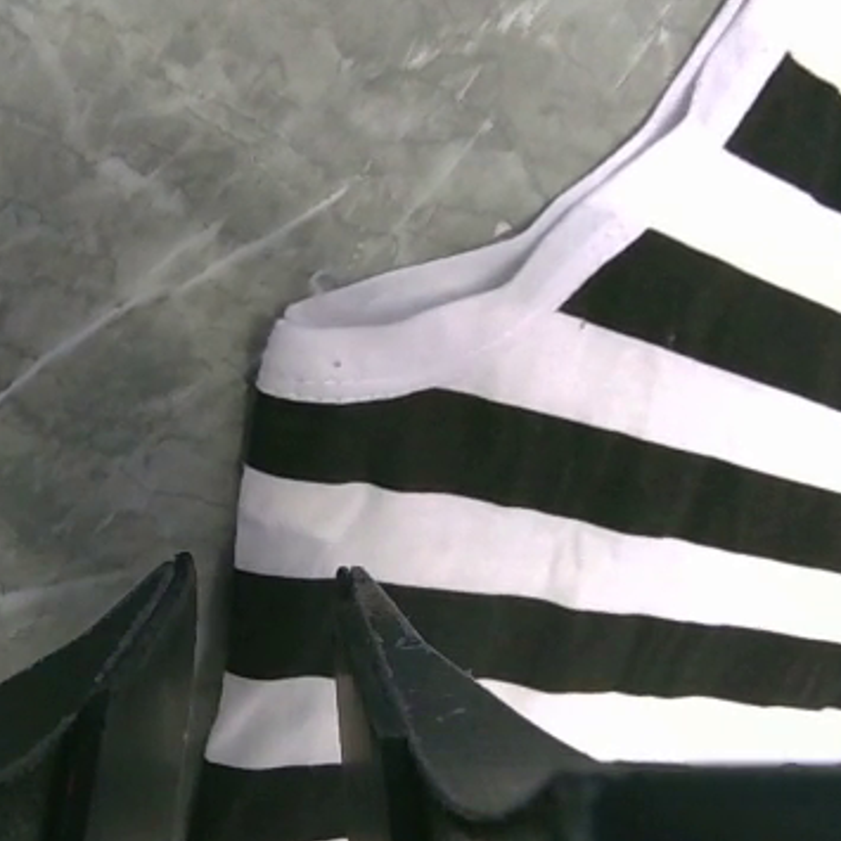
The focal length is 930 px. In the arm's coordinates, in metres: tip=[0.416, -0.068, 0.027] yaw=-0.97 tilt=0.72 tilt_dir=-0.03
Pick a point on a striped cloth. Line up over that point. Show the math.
Striped cloth: pixel (591, 439)
Spot straight below the gripper: (233, 557)
Gap right in the picture ≈ 0.075 m
Gap up in the picture ≈ 0.013 m
Picture right, in the arm's axes = (cos(yaw), sin(yaw)) = (cos(-0.97), sin(-0.97)) = (0.565, -0.825)
Picture up, in the arm's axes = (-sin(yaw), cos(yaw)) = (0.825, 0.565)
Move = gap right × picture right + gap up × picture up = 0.075 × (0.565, -0.825) + 0.013 × (0.825, 0.565) = (0.053, -0.055) m
Target = tip + move = (0.416, -0.068) + (0.053, -0.055) = (0.469, -0.123) m
Length of the move = √(0.053² + (-0.055)²) = 0.076 m
Lined up before the move (within 0.02 m)? 0.076 ≥ 0.02, so no
